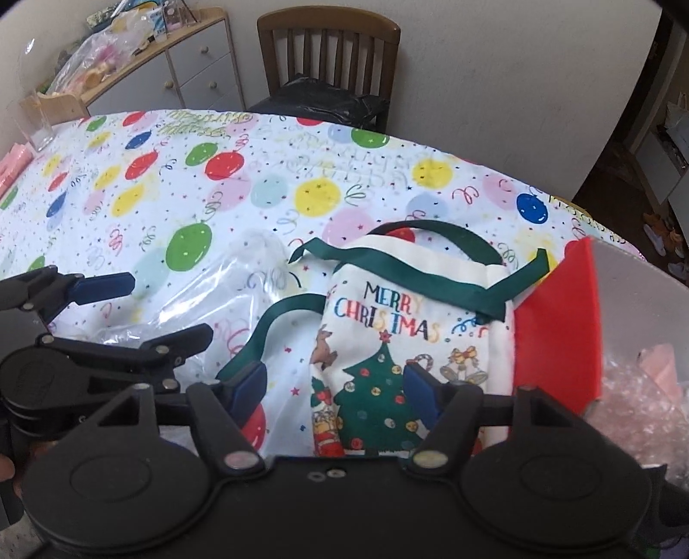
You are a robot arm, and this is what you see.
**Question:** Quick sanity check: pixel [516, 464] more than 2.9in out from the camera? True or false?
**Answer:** false

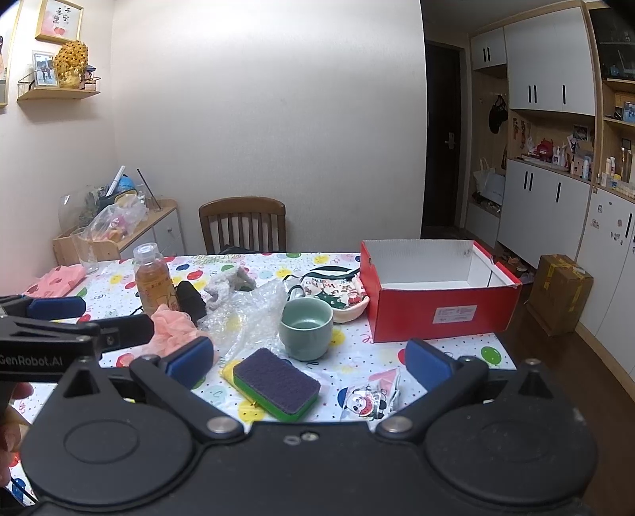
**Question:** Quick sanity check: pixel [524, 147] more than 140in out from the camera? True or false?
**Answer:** false

